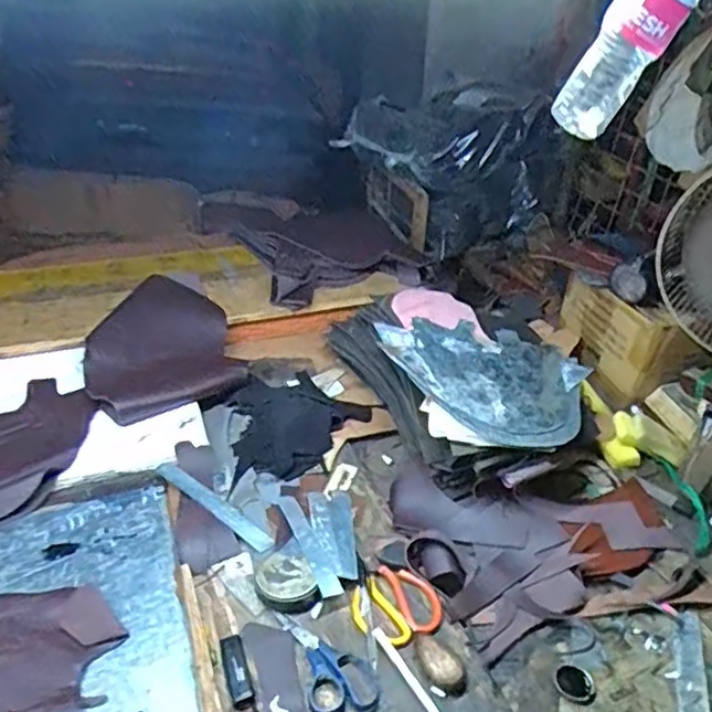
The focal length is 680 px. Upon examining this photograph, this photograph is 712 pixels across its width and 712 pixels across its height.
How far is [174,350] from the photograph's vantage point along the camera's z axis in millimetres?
1126

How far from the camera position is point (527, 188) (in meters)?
1.56

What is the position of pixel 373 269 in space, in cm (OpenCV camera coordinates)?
(3.6, -16.7, 134.0)

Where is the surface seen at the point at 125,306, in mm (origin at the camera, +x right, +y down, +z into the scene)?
(-384, -81, 1160)

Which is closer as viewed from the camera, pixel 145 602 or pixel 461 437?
pixel 145 602

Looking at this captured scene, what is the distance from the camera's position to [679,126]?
1282 mm

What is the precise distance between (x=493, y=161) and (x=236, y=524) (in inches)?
40.63

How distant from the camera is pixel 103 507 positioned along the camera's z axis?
2.859 feet

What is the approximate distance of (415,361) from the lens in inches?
37.40

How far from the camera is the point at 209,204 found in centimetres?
272.9

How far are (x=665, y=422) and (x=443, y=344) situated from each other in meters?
0.39

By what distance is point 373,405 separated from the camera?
3.631 feet

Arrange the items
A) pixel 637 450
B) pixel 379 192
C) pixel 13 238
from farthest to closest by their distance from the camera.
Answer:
1. pixel 13 238
2. pixel 379 192
3. pixel 637 450

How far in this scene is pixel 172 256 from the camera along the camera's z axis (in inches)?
53.58

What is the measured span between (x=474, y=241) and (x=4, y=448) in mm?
1054

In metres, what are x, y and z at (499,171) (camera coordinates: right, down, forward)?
(0.322, -0.410, 1.524)

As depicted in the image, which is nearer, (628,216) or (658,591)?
(658,591)

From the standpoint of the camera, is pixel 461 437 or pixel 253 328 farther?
pixel 253 328

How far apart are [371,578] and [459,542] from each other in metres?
0.14

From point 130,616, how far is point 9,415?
418mm

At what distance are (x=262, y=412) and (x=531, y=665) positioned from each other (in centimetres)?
54.5

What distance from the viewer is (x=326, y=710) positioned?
654 millimetres

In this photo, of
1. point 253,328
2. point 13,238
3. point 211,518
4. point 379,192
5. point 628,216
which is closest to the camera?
point 211,518
